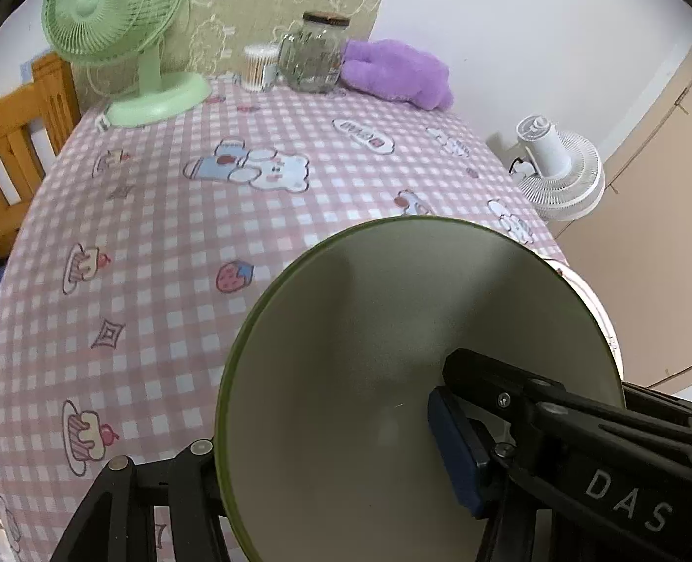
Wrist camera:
Question: How far does point [428, 393] lie from the point of view of this shot (cm)? Round it.
Answer: 12

Question: Could you check which is nearer to the camera, point [469, 289] or point [222, 166]?
Answer: point [469, 289]

Question: is point [356, 396] more distant from the lens than point [139, 503]
Answer: Yes

Question: camera to point [347, 474] distance pls
(Unit: cm) Round it.
Answer: 9

Question: How far would I have to move to get from point [139, 503] to point [469, 289] in a straight line (cm)? Round it.
Answer: 13

Question: please estimate depth for point [397, 244]
(Unit: cm) Round it.
Answer: 10

